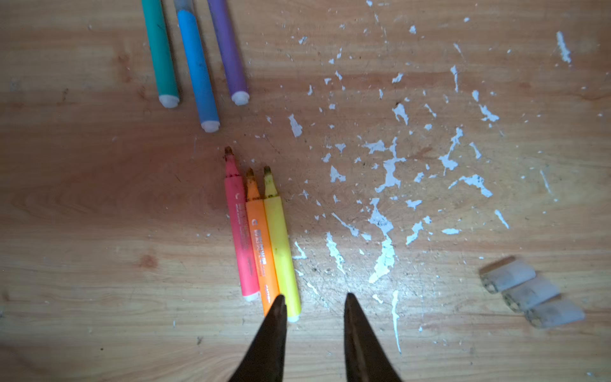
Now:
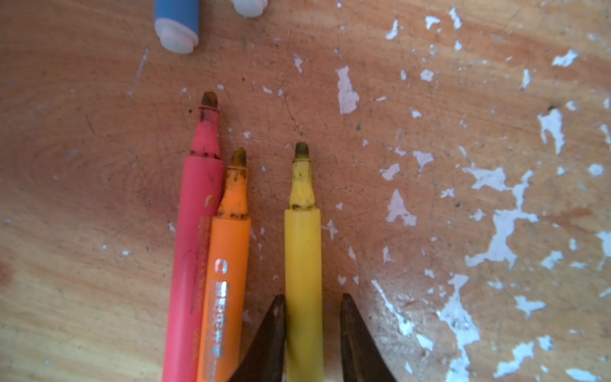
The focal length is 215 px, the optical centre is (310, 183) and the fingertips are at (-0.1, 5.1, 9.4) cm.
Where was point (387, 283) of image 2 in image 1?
[339, 212]
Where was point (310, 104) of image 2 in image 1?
[279, 137]
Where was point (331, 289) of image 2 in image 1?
[312, 223]
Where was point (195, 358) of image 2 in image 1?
[254, 269]
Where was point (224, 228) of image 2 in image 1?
[251, 205]
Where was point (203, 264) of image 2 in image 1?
[246, 225]
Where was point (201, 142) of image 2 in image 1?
[228, 171]
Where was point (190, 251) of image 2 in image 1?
[239, 220]
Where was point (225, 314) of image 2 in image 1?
[262, 243]
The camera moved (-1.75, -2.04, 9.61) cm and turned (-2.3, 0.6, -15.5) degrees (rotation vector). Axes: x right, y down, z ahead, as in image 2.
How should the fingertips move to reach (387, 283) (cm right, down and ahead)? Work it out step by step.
Same point in image 1: (339, 212)
Lens distortion: small
Without the rotation = (339, 212) rotated by (2.3, -0.6, 15.5) degrees = (329, 210)
Parallax in y = 210 − 283 = -73 px
Pixels from centre = 210 − 183 = 27 px
Depth = (focal length × move down − pixels from centre × move ahead) ÷ parallax = (215 × (-2.04) − 27 × 9.61) ÷ (-73) = (-438.6 − 259.47) ÷ (-73) = -698.07 ÷ (-73) = 9.6 cm
Right of the camera ≈ 3.4 cm
Down from the camera ≈ 4.2 cm
From the fingertips = (right, down, depth) − fingertips = (3.4, 4.2, 9.6) − (-0.1, 5.1, 9.4) = (3.5, -0.9, 0.2) cm
Between the fingers? maybe
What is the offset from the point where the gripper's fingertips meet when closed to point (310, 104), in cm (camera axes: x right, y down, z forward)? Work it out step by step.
Same point in image 1: (279, 137)
Lens distortion: small
Without the rotation = (279, 137) rotated by (2.3, -0.6, 15.5) degrees = (291, 121)
Parallax in x = 291 − 310 = -19 px
Pixels from centre = 291 − 310 = -19 px
Depth = (focal length × move right − pixels from centre × move ahead) ÷ parallax = (215 × (-1.75) − (-19) × 9.61) ÷ (-19) = (-376.25 − (-182.59)) ÷ (-19) = -193.66 ÷ (-19) = 10.2 cm
Right of the camera ≈ 0.0 cm
Down from the camera ≈ -3.5 cm
From the fingertips = (right, down, depth) − fingertips = (0.0, -3.5, 10.2) − (-0.1, 5.1, 9.4) = (0.1, -8.6, 0.8) cm
Between the fingers? no
